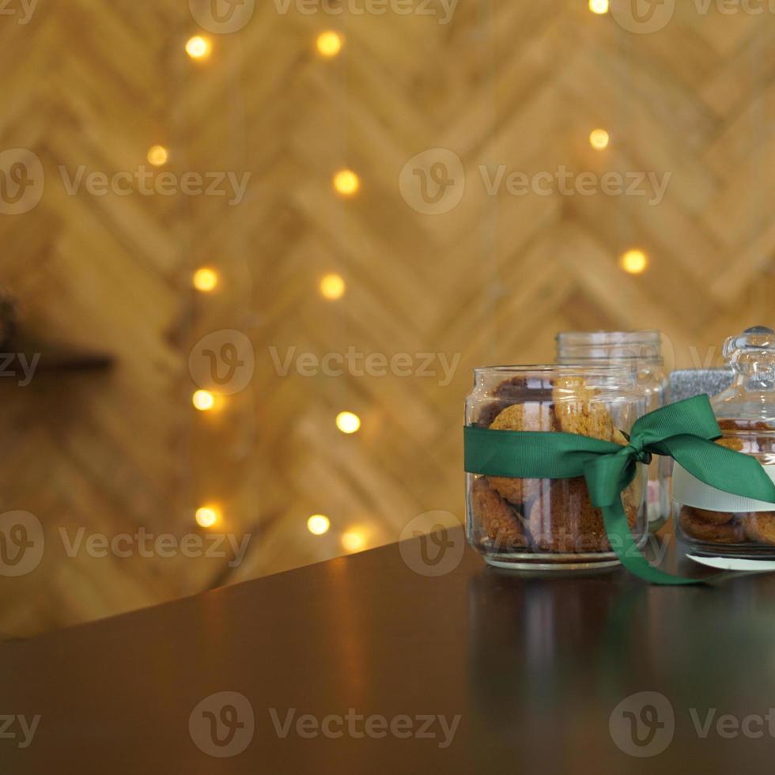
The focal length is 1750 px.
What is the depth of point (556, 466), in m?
0.926
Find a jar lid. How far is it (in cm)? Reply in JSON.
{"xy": [765, 386], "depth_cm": 101.6}
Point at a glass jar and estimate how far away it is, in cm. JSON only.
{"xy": [762, 438], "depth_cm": 99.0}
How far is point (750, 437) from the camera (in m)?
0.990
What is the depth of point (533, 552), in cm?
95.0
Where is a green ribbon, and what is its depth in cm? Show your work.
Position in the image: (619, 466)
Endpoints: (465, 456), (770, 481)
Size in the image = sqrt((770 - 465)^2 + (481 - 456)^2) = 306 px
True size ≈ 16.4 cm
Depth = focal length * true size / size in the image = 1750 * 16.4 / 306 = 93.8 cm
